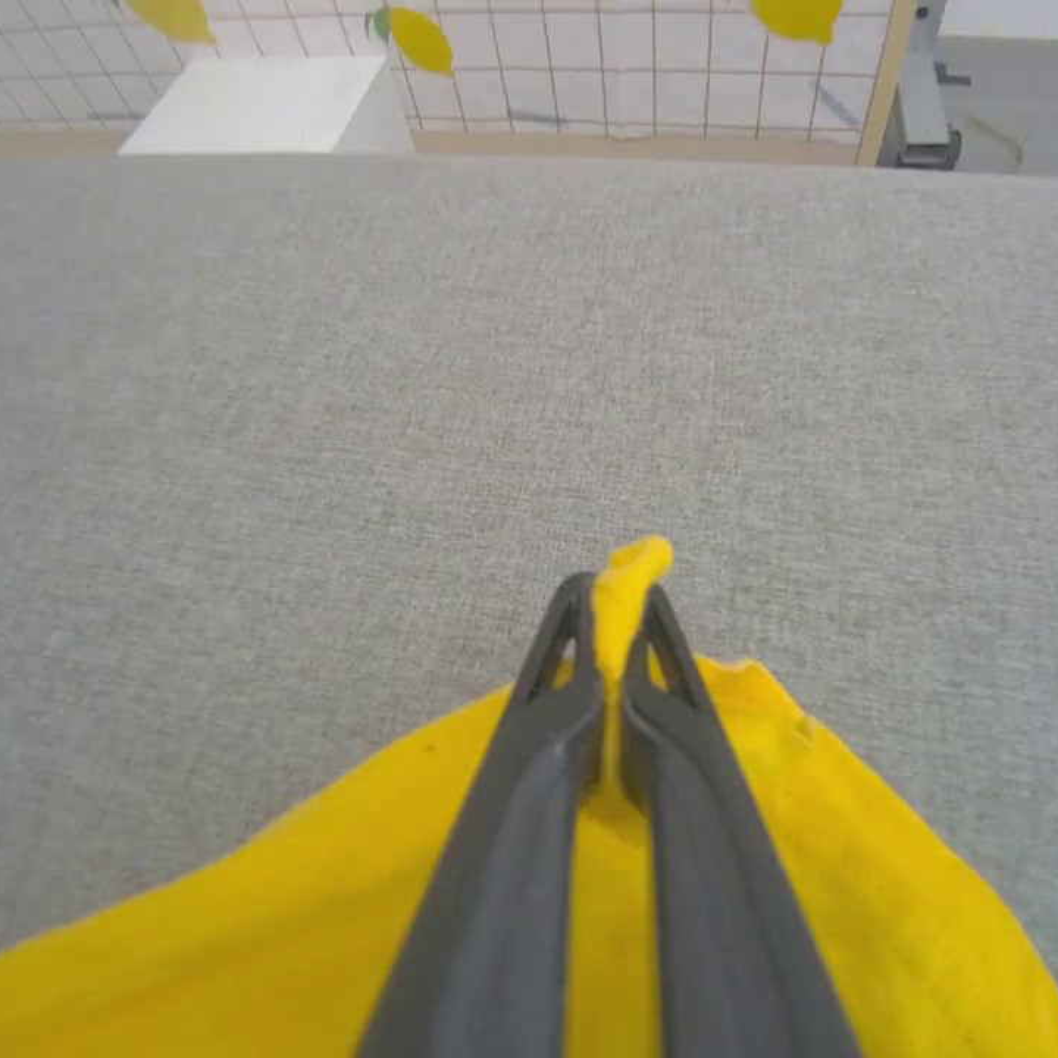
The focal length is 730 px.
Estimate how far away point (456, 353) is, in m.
0.184
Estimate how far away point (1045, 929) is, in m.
0.109
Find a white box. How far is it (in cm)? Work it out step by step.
Pixel: (265, 110)
Edges: (154, 106), (398, 105)
Size in pixels = √((398 − 154)² + (106 − 105)²) = 244 px
True size ≈ 23.8 cm
Distance = focal length × true size / size in pixels = 730 × 23.8 / 244 = 71.2 cm
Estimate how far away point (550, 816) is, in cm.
6.9
